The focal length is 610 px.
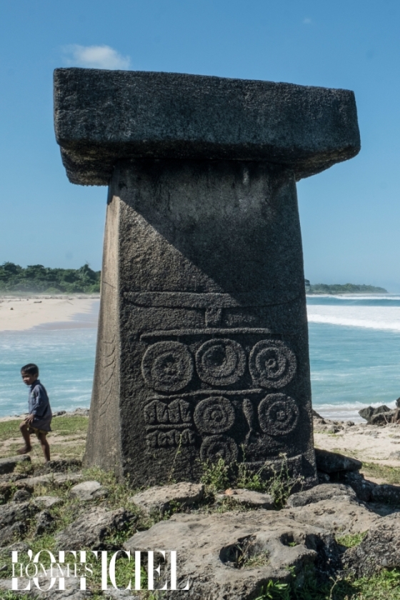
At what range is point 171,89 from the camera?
352cm

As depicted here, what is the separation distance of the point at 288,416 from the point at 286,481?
1.32ft

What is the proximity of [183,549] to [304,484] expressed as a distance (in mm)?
1670

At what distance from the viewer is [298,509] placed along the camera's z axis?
3.20 meters

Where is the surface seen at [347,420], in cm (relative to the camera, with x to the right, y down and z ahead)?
(241, 197, 991)

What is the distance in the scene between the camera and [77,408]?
33.4 ft

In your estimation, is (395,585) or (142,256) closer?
(395,585)

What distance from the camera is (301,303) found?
3939 mm

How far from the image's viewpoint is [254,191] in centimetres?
390

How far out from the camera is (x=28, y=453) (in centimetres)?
591

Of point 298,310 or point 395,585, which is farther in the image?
point 298,310

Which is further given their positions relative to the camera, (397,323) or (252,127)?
(397,323)

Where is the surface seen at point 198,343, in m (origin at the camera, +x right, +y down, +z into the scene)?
(-0.01, 0.27, 3.72)

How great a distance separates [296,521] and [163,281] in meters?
1.58

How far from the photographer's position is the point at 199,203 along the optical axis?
3822mm

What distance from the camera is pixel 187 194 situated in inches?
150

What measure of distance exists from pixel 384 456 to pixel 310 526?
13.9 ft

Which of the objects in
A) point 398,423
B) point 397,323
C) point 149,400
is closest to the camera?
point 149,400

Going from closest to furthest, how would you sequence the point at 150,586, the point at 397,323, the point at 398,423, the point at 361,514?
the point at 150,586 < the point at 361,514 < the point at 398,423 < the point at 397,323

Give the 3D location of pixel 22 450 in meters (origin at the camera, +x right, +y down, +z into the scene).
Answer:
(-1.68, 1.42, 5.73)

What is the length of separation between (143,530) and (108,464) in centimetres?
95

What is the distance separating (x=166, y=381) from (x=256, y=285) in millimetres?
835

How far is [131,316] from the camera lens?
3.63 m
